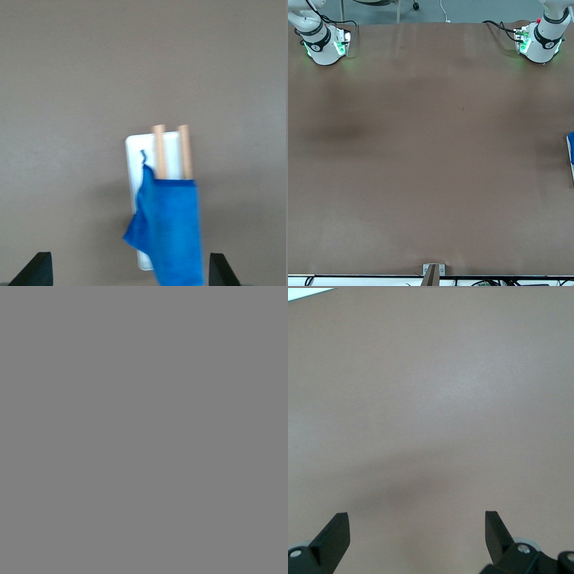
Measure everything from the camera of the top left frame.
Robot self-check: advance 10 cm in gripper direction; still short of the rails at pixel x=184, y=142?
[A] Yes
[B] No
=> A
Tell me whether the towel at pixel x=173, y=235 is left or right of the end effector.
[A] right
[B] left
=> A
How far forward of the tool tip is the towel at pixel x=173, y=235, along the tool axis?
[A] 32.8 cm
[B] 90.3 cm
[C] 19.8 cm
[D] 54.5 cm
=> C
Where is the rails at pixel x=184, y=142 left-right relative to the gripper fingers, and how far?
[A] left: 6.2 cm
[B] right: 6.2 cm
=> B
